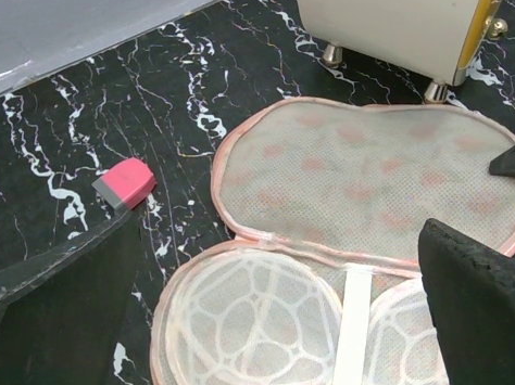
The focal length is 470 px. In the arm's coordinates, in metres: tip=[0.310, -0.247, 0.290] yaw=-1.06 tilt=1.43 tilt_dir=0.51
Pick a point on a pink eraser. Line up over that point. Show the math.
Pink eraser: at (126, 184)
Spot straight below the gripper: (290, 371)
Error right in the image ≈ -0.160 m
Error up in the image ≈ 0.171 m
Image right, in the arm's axes = (cos(yaw), sin(yaw)) = (cos(-1.06), sin(-1.06)) = (0.489, -0.872)
Image up, in the arm's axes = (-sin(yaw), cos(yaw)) = (0.872, 0.489)
Move = error right · image right + error up · image up = -0.160 · (0.489, -0.872) + 0.171 · (0.872, 0.489) = (0.071, 0.223) m
Target = tip + move = (0.310, -0.247) + (0.071, 0.223) = (0.381, -0.024) m
Length of the move = √(0.071² + 0.223²) = 0.234 m
Lined up already (within 0.02 m)? 0.234 ≥ 0.02, so no
